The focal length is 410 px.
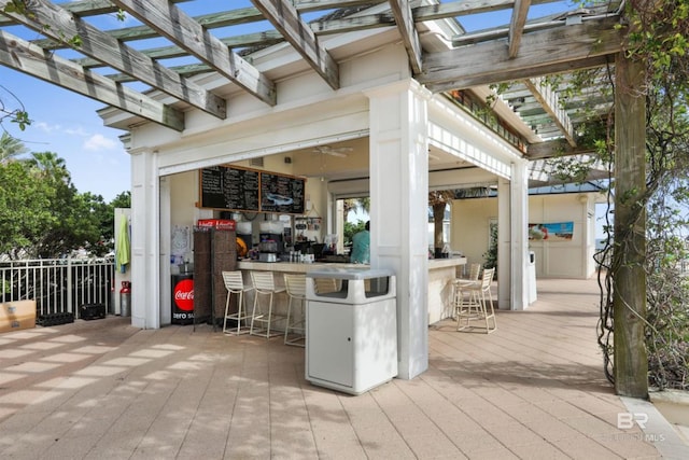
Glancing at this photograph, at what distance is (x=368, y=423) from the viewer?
9.05 ft

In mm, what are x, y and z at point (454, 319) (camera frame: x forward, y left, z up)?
(6582, -1771, -1434)

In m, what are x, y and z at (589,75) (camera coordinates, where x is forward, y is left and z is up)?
(3.77, -2.25, 1.41)

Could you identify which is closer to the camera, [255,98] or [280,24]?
[280,24]

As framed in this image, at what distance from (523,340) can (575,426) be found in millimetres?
2388

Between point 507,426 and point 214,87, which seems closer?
point 507,426

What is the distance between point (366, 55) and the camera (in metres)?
3.84

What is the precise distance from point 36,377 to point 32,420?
117cm

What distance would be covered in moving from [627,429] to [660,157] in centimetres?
208

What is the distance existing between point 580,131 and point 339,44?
453 centimetres

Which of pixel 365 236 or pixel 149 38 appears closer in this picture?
pixel 149 38

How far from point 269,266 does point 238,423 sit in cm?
302

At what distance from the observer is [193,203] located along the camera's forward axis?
259 inches

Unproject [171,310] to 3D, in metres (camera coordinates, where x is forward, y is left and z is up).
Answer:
(6.29, 2.65, -1.24)

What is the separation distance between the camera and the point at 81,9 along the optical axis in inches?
118

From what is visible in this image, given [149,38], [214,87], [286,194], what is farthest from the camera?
[286,194]

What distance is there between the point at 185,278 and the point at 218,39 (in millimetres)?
3854

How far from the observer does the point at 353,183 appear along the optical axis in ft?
30.9

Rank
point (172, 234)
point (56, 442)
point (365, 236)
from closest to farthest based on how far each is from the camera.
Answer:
point (56, 442), point (365, 236), point (172, 234)

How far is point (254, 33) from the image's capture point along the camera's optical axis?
3.54 meters

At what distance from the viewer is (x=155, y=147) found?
5918 mm

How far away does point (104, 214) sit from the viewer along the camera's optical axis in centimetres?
851

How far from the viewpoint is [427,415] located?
288 cm
